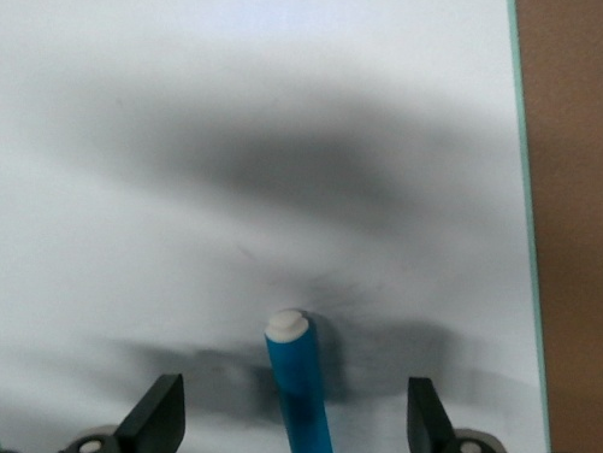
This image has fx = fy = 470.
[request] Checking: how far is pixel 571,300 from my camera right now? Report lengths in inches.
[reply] 6.4
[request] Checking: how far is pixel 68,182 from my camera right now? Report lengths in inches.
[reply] 6.4
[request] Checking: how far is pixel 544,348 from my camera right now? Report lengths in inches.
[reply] 6.6
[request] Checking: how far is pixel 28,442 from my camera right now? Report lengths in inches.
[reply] 7.5
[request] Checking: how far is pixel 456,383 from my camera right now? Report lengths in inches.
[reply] 6.8
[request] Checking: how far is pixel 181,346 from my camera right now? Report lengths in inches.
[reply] 6.9
